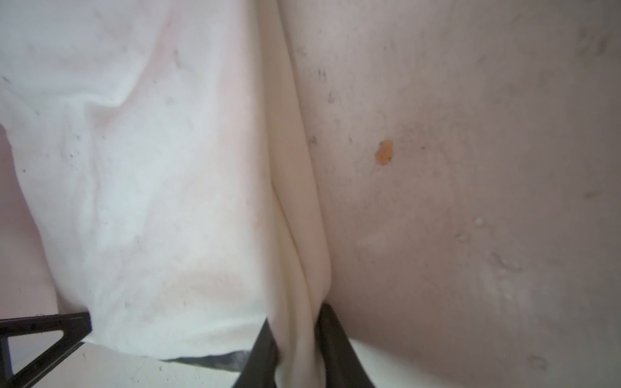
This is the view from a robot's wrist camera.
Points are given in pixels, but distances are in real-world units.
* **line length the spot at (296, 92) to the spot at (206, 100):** 3 centimetres
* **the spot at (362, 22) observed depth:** 7 centimetres
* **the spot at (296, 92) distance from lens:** 8 centimetres
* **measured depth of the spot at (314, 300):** 8 centimetres
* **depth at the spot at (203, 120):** 7 centimetres
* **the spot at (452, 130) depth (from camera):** 6 centimetres
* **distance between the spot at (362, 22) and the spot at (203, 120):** 6 centimetres
